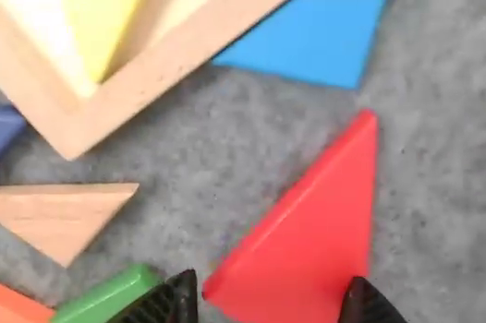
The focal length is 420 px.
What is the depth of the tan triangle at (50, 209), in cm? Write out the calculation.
Physical size ≈ 2.1 cm
Endpoints: (50, 184), (51, 257)
Size in the image = √((51 − 50)² + (257 − 184)²) = 73 px
Distance = focal length × physical size ÷ size in the image = 420 × 2.1 ÷ 73 = 12.1 cm
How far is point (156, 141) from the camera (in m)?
0.111
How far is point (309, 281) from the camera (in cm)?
11.9
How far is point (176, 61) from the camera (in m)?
0.093
